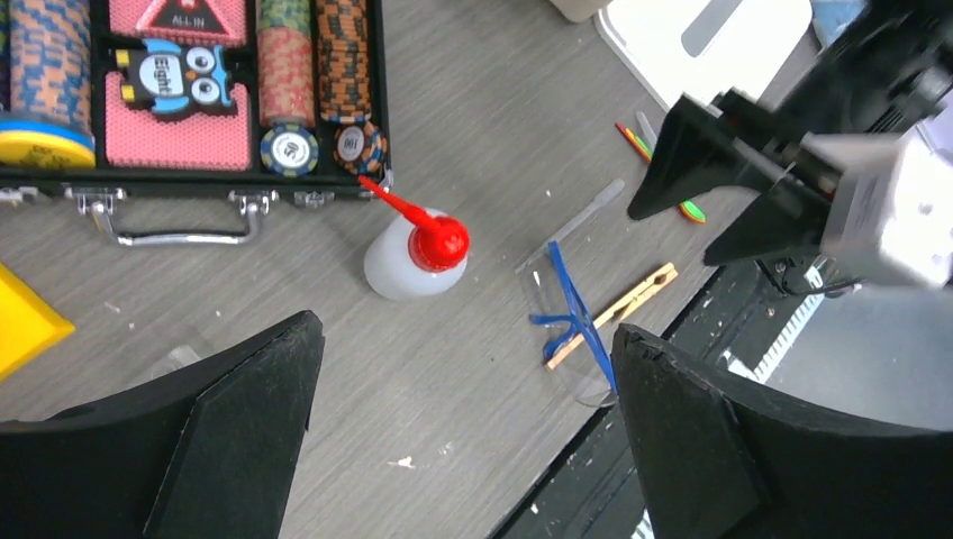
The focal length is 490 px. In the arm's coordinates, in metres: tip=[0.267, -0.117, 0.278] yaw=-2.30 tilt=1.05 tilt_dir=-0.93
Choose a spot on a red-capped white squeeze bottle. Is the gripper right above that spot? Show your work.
Red-capped white squeeze bottle: at (400, 263)
Going straight down, the gripper lands at: (363, 336)
Offset right in the picture ≈ 0.010 m
Offset up in the picture ≈ 0.046 m
Picture right, in the arm's axes = (cos(yaw), sin(yaw)) = (cos(-2.30), sin(-2.30)) = (-0.666, -0.746)
Picture up, in the arm's axes = (-sin(yaw), cos(yaw)) = (0.746, -0.666)
Move = offset right × picture right + offset up × picture up = 0.010 × (-0.666, -0.746) + 0.046 × (0.746, -0.666) = (0.028, -0.038) m
New position = tip + move = (0.267, -0.117) + (0.028, -0.038) = (0.295, -0.155) m
Length of the move = √(0.028² + (-0.038)²) = 0.047 m
Lined up (within 0.02 m)? 0.047 ≥ 0.02, so no
